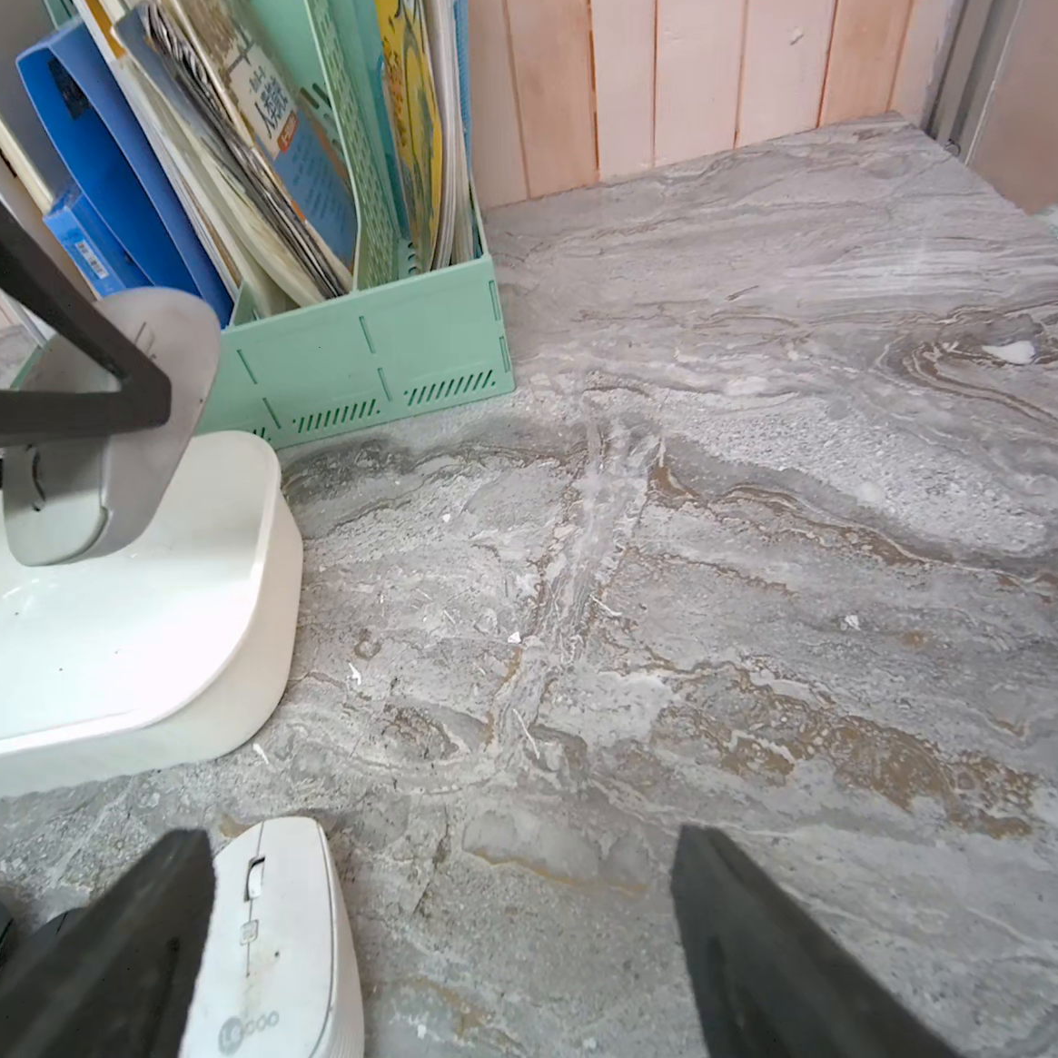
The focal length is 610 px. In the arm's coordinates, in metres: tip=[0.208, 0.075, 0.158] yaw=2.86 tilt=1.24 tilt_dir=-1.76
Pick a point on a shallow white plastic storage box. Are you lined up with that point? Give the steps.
Shallow white plastic storage box: pixel (215, 721)
Going straight down, the gripper lands at: (590, 1015)
Gap right in the picture ≈ -0.142 m
Gap up in the picture ≈ 0.095 m
Picture right, in the arm's axes = (cos(yaw), sin(yaw)) = (cos(2.86), sin(2.86)) = (-0.961, 0.278)
Picture up, in the arm's axes = (-sin(yaw), cos(yaw)) = (-0.278, -0.961)
Move = gap right × picture right + gap up × picture up = -0.142 × (-0.961, 0.278) + 0.095 × (-0.278, -0.961) = (0.110, -0.131) m
New position = tip + move = (0.208, 0.075) + (0.110, -0.131) = (0.318, -0.056) m
Length of the move = √(0.110² + (-0.131)²) = 0.171 m
Lined up (within 0.02 m)? 0.171 ≥ 0.02, so no
